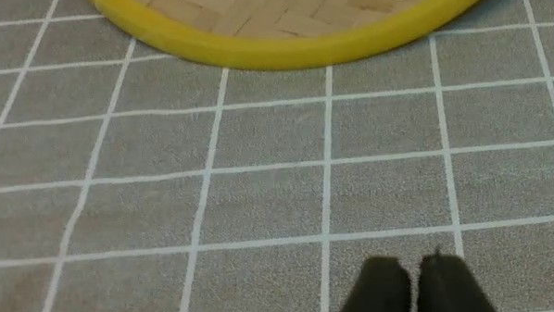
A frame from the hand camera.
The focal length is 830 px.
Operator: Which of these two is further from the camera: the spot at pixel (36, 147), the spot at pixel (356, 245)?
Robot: spot at pixel (36, 147)
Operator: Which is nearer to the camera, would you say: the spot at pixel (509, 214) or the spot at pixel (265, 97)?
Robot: spot at pixel (509, 214)
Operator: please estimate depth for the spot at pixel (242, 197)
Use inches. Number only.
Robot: 12.8
